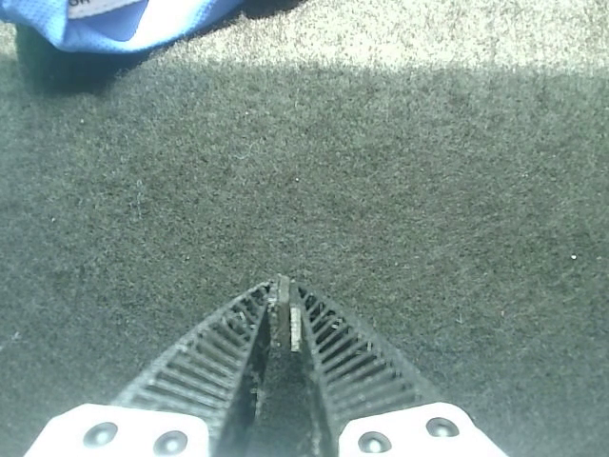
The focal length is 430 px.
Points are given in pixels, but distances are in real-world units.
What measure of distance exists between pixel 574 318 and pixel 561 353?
0.012 m

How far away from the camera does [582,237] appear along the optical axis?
0.479 ft

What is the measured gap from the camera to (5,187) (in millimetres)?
165

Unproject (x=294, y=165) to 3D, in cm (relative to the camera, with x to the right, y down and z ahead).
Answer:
(-0.7, -2.3, 15.7)

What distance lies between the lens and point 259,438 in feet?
0.473

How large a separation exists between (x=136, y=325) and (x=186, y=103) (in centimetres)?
8.4

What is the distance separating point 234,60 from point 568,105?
0.403ft

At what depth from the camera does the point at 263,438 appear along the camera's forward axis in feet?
0.474

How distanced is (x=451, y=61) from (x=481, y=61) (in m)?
0.011

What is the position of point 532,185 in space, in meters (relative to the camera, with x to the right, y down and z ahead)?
(0.075, -0.015, 0.150)

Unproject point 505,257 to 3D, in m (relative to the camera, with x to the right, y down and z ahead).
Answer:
(0.065, 0.010, 0.147)

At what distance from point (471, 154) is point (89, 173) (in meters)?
0.141

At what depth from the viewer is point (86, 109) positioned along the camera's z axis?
0.548 feet

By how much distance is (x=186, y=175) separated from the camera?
0.526ft

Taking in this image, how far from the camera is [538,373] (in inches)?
5.56

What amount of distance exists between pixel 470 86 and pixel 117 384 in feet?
0.540

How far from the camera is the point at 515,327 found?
5.66 inches

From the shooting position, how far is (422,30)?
0.160 meters
